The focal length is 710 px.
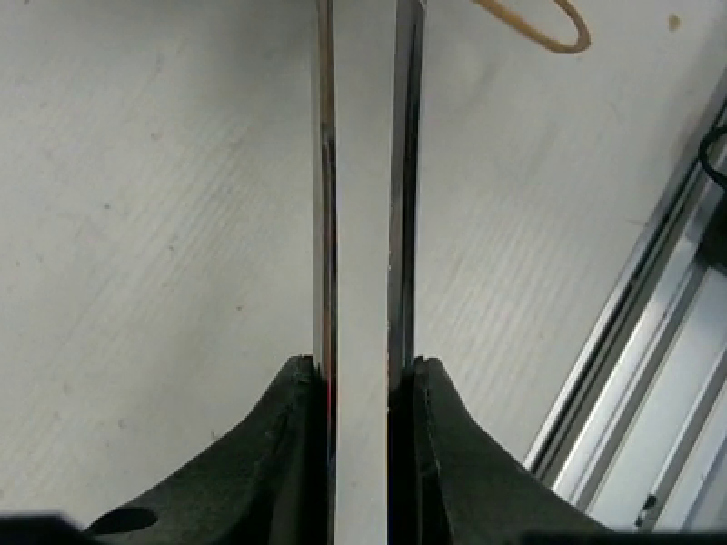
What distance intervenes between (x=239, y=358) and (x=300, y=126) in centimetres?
9.9

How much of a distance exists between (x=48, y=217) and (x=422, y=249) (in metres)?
0.15

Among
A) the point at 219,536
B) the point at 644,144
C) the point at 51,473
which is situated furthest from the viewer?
the point at 644,144

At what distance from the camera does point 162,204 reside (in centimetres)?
29.3

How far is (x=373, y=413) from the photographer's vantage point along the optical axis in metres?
0.29

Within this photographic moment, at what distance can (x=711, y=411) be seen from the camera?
0.30 meters

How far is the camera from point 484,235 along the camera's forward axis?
0.30 m

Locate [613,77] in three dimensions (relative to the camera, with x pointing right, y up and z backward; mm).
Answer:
(114, 89, -312)

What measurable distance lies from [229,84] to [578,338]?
0.600 ft

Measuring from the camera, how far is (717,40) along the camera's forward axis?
317mm

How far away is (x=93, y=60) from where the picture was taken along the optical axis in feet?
0.97

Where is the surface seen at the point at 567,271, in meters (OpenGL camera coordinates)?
(0.089, 0.000, -0.302)

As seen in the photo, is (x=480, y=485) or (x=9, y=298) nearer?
(x=480, y=485)

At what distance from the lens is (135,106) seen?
11.61 inches

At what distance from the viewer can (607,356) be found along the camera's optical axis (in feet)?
0.98

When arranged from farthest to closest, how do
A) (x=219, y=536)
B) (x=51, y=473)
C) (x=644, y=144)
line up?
(x=644, y=144), (x=51, y=473), (x=219, y=536)

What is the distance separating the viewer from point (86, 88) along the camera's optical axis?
294 mm

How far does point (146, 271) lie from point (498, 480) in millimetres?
231

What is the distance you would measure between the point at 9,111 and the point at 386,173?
153mm

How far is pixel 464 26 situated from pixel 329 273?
0.13m

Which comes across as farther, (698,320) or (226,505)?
(698,320)

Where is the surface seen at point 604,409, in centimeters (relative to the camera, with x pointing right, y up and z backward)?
(10.2, -5.8, -29.4)
